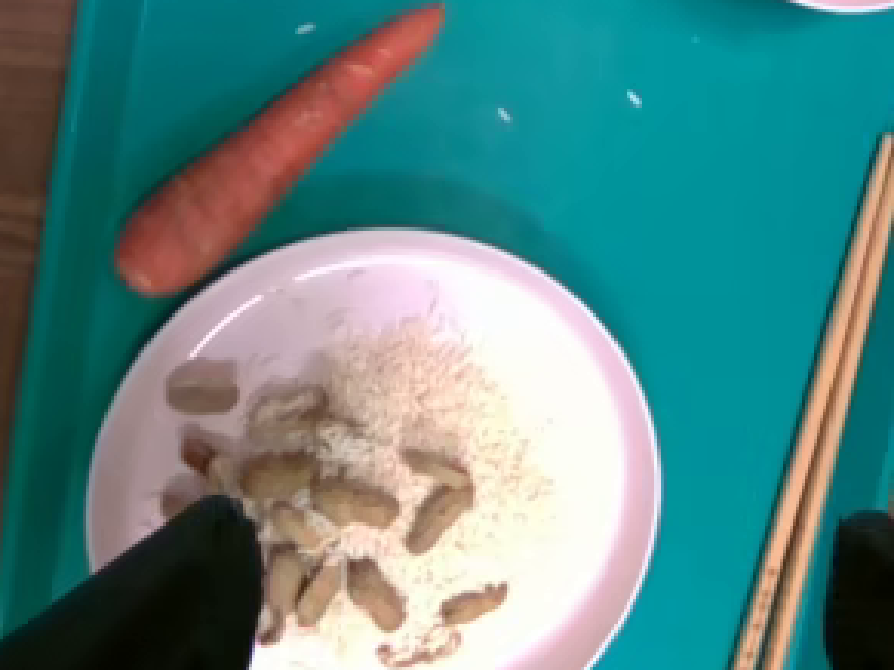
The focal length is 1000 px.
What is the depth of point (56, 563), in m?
0.326
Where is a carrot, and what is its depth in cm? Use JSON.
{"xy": [207, 210], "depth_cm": 30.0}
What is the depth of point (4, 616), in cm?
31.3
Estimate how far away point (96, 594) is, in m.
0.072
